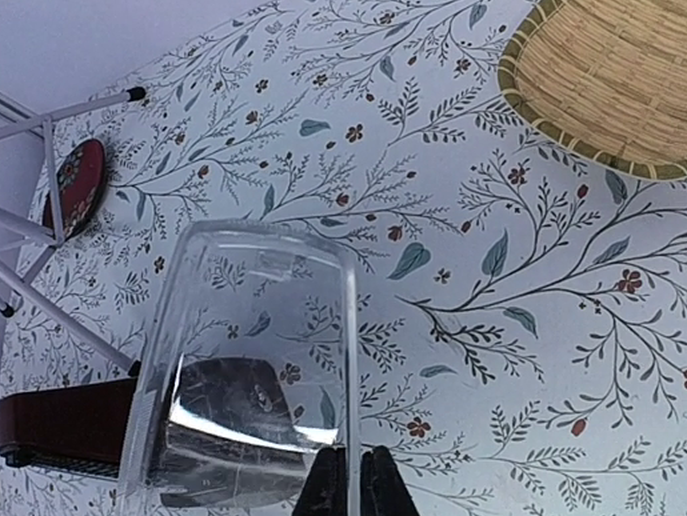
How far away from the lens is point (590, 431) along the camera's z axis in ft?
0.755

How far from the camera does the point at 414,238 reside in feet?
1.049

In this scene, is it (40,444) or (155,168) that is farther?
(155,168)

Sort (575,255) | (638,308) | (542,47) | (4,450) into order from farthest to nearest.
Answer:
(542,47) → (575,255) → (638,308) → (4,450)

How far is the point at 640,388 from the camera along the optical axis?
22.3 centimetres

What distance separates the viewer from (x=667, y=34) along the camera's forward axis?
0.825 feet

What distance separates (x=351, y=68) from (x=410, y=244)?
0.186 meters

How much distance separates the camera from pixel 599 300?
0.250 m

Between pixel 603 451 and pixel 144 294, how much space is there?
0.422 m

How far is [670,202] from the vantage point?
0.790 feet

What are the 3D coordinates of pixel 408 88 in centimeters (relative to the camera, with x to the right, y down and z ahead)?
(5.5, -14.1, 35.9)

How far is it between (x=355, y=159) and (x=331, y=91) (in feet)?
0.275

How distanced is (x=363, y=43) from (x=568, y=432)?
36.9 centimetres

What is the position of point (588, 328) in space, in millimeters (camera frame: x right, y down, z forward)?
(149, 45, 248)

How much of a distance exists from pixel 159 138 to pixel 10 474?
533 millimetres

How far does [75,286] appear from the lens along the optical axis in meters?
0.506

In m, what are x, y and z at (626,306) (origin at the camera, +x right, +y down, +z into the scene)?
(0.172, 0.031, 0.240)

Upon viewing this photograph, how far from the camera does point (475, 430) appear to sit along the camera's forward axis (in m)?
0.263

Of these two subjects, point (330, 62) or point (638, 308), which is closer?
point (638, 308)

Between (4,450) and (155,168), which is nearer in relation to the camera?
(4,450)

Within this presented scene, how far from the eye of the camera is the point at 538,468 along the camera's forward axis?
238 millimetres

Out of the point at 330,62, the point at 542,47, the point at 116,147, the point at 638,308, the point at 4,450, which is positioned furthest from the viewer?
the point at 116,147

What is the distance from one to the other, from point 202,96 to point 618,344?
0.482 meters
